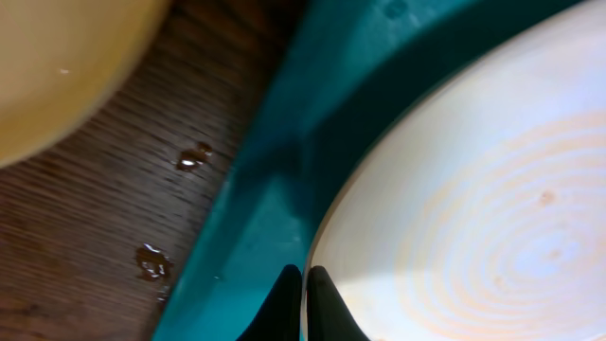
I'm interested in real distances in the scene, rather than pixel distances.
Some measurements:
Point (202, 164) and point (522, 191) sit about 10.6 cm from each other.
As the crow flies, point (415, 279) to point (304, 249) is 4.6 cm.
In this image, the depth of point (522, 191) is roughly 10.2 cm.
